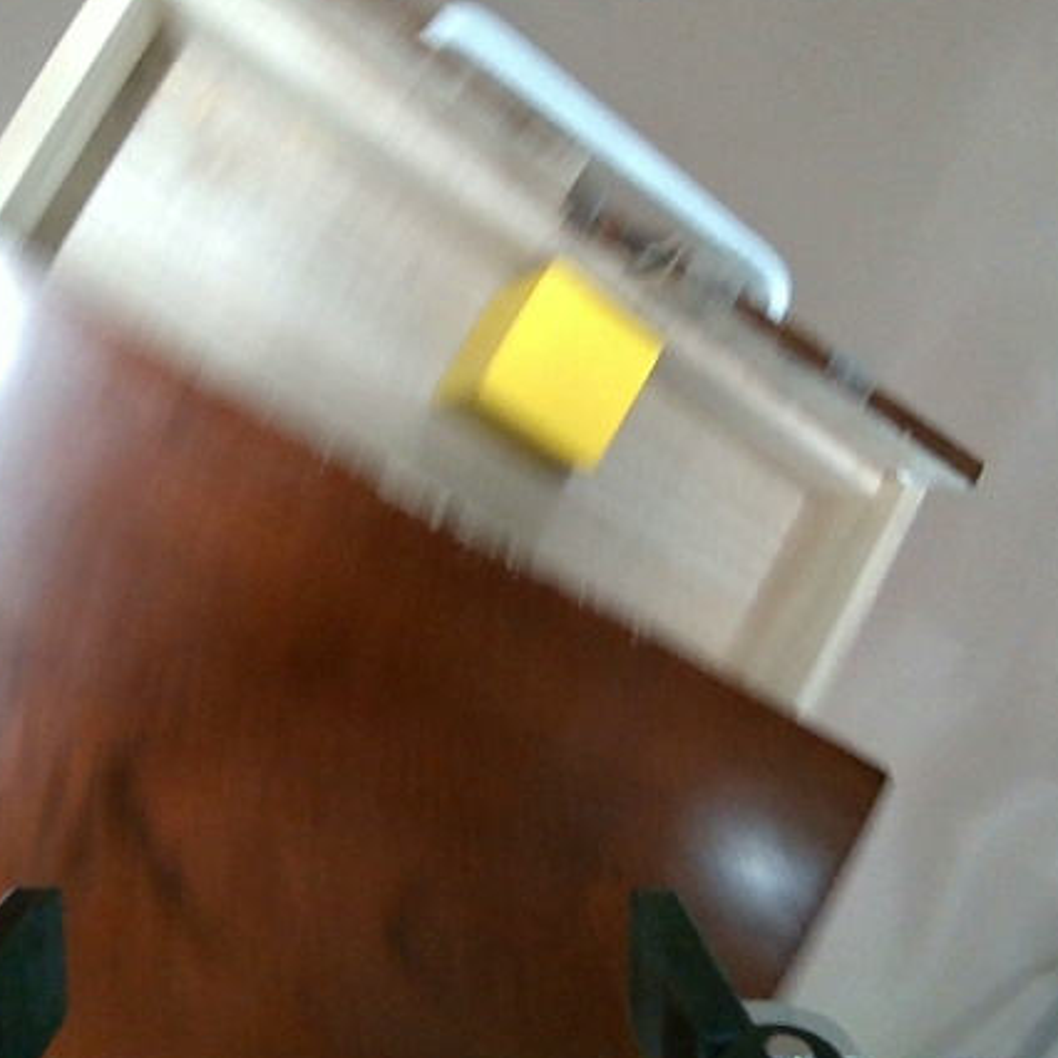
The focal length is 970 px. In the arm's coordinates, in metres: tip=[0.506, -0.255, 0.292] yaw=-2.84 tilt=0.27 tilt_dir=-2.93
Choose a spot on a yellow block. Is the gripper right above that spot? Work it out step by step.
Yellow block: at (557, 358)
Going straight down, the gripper lands at: (274, 749)
Error right in the image ≈ 0.112 m
Error up in the image ≈ 0.108 m
Image right, in the arm's axes = (cos(yaw), sin(yaw)) = (cos(-2.84), sin(-2.84)) = (-0.955, -0.297)
Image up, in the arm's axes = (-sin(yaw), cos(yaw)) = (0.297, -0.955)
Move = error right × image right + error up × image up = 0.112 × (-0.955, -0.297) + 0.108 × (0.297, -0.955) = (-0.075, -0.136) m
New position = tip + move = (0.506, -0.255) + (-0.075, -0.136) = (0.431, -0.391) m
Length of the move = √((-0.075)² + (-0.136)²) = 0.155 m
Lined up (within 0.02 m)? 0.155 ≥ 0.02, so no
